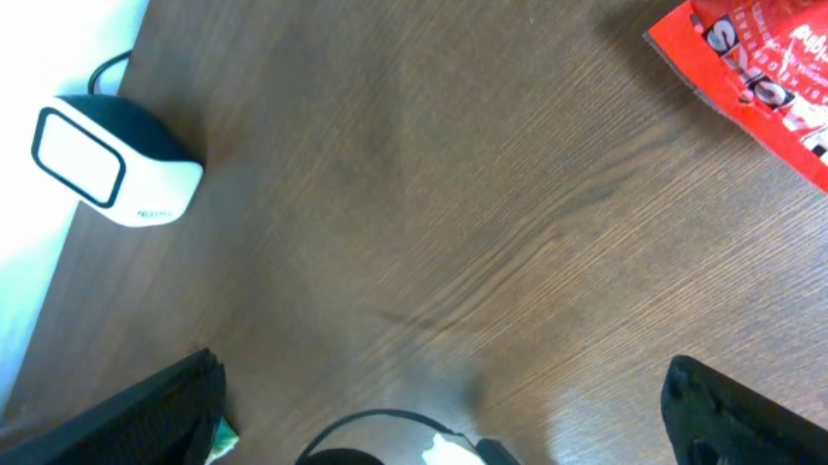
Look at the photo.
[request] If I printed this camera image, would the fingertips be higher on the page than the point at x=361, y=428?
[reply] yes
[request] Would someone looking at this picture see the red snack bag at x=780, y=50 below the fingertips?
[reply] no
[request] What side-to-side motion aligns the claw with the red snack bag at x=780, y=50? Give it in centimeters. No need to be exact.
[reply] 15 right
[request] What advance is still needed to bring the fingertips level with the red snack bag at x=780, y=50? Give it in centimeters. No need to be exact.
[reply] 15
